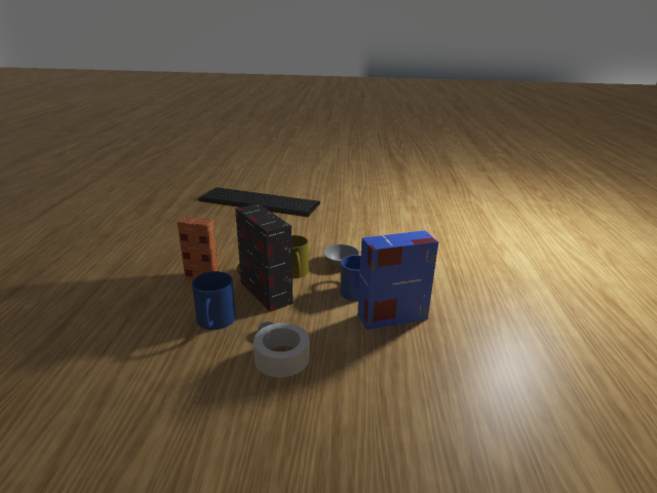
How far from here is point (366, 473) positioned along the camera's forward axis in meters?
0.710

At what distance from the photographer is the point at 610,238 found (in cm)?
148.4

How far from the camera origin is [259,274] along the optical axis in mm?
1084

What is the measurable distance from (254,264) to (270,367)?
11.42 inches

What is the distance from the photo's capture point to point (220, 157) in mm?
2222

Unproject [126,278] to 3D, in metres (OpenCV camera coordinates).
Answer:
(-0.531, 0.085, 1.209)

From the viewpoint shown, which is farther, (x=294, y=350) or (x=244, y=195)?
(x=244, y=195)

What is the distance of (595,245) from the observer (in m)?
1.436

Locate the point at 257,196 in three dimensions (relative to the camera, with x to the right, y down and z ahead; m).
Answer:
(-0.267, -0.186, 1.716)

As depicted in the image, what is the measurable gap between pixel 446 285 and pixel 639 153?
6.252ft

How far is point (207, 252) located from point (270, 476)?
60.3 centimetres

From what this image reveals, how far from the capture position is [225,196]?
1710mm

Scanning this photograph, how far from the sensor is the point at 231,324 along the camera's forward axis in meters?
1.043

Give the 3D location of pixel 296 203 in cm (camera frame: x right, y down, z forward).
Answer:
(-11.7, -15.4, 166.1)

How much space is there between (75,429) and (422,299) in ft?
2.356

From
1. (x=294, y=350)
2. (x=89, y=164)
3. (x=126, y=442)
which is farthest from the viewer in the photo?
(x=89, y=164)

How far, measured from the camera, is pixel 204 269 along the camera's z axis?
1.182 meters

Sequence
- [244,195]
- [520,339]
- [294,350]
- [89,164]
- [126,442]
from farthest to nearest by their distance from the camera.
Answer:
[89,164] > [244,195] > [520,339] > [294,350] > [126,442]

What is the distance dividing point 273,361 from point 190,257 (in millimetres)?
433

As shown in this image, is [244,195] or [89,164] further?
[89,164]

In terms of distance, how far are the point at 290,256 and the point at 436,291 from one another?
400 millimetres

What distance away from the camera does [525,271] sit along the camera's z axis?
1.283m

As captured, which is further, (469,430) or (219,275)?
(219,275)
